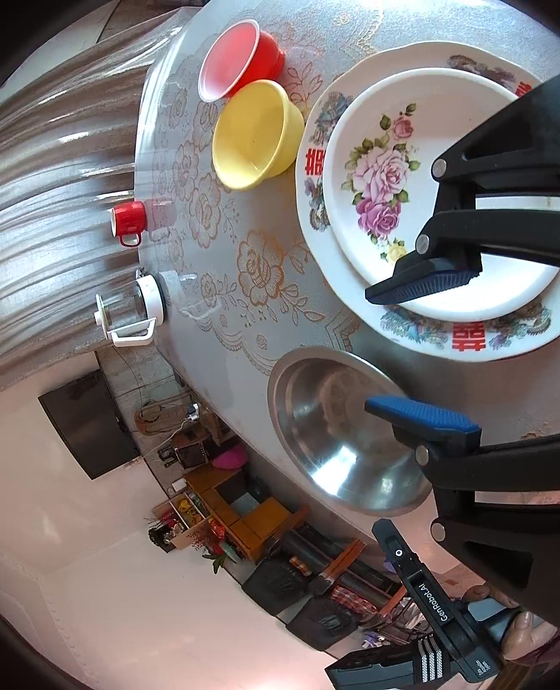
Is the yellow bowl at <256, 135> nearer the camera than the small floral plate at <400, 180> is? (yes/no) No
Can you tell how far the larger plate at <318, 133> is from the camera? 13.4 cm
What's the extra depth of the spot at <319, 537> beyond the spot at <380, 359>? 199.6 cm
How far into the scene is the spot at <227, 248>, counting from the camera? 31.8 cm
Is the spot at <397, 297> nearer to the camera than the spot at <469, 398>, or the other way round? The spot at <397, 297>
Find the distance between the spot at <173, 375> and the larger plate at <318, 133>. 229.8 cm
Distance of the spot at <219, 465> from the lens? 252.0 cm
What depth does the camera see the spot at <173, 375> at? 210.8 cm
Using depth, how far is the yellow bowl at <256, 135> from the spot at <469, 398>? 31.6 cm
